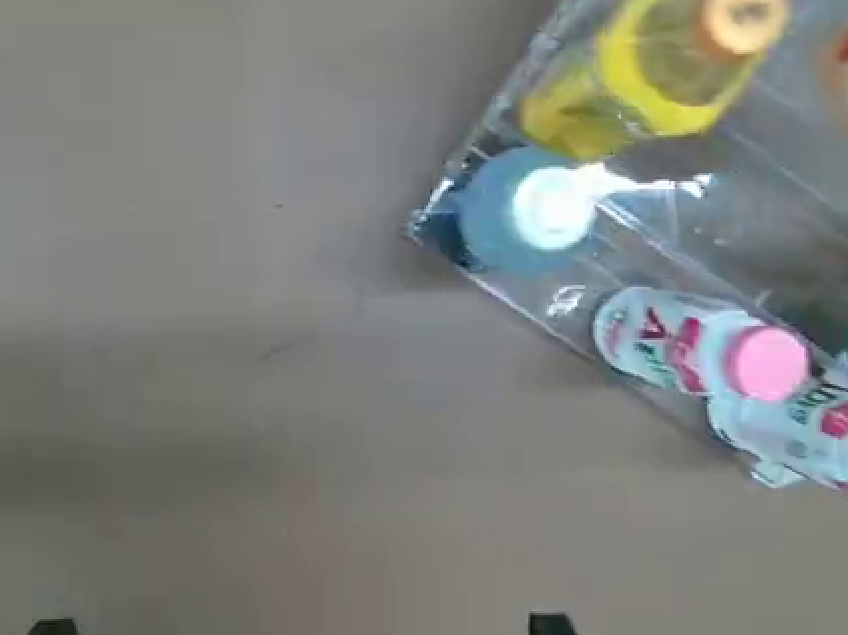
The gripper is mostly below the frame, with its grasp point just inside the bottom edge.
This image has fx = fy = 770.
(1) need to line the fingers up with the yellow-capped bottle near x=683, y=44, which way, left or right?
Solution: right
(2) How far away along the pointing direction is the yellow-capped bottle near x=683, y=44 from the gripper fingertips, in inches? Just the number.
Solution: 6.0
